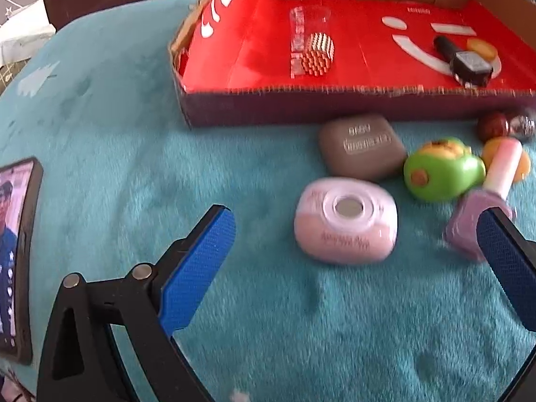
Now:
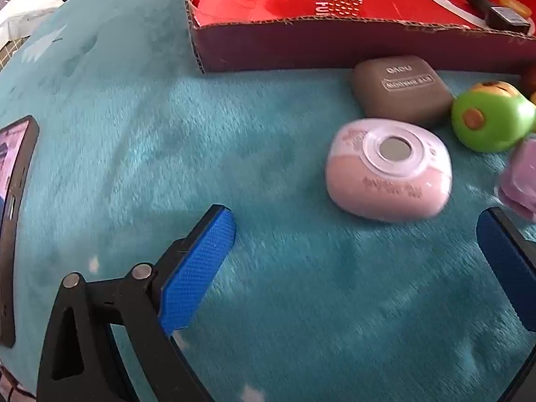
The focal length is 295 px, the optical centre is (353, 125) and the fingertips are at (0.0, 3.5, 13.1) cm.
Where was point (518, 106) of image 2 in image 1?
[461, 165]
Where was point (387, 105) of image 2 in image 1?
[347, 165]
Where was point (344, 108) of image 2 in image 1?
[312, 165]
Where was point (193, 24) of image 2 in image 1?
[180, 90]
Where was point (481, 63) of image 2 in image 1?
[440, 114]
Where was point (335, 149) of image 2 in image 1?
[301, 207]
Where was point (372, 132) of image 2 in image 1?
[330, 193]
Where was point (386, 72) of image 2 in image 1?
[348, 133]
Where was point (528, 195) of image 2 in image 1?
[470, 241]
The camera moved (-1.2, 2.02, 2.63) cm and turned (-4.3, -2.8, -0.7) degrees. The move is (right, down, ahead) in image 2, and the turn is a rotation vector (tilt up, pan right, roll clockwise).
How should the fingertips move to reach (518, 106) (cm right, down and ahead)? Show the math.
Same point in image 1: (461, 165)
Lens distortion: too large to triangulate
Depth ~ 12.4 cm
Right of the camera ~ 7.8 cm
Down from the camera ~ -0.9 cm
From the fingertips = (right, down, depth) - fingertips = (7.8, -0.9, 12.4) - (0.0, 3.5, 13.1) = (7.8, -4.4, -0.7) cm
If I closed now, would that point be between the fingertips? no
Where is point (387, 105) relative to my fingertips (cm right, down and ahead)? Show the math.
Same point in image 1: (347, 165)
Lens distortion: small
With the camera's turn undone = (347, 165) rotated by (4.3, 2.8, 0.7) degrees = (361, 143)
Shift in y = 143 - 105 = 38 px
Pixels from centre = 143 - 125 = 18 px
Depth = (focal length * move down - pixels from centre * move ahead) / shift = (295 * 2.02 - 18 * 2.63) / 38 = (595.9 - 47.34) / 38 = 548.56 / 38 = 14.4 cm
Right of the camera = (x - centre x) * depth / focal length = (387 - 353) * 14.4 / 295 = 1.7 cm
Down from the camera = (y - centre y) * depth / focal length = (105 - 125) * 14.4 / 295 = -1.0 cm
From the fingertips = (right, down, depth) - fingertips = (1.7, -1.0, 14.4) - (0.0, 3.5, 13.1) = (1.7, -4.5, 1.3) cm
If I closed now, would that point be between the fingertips? no
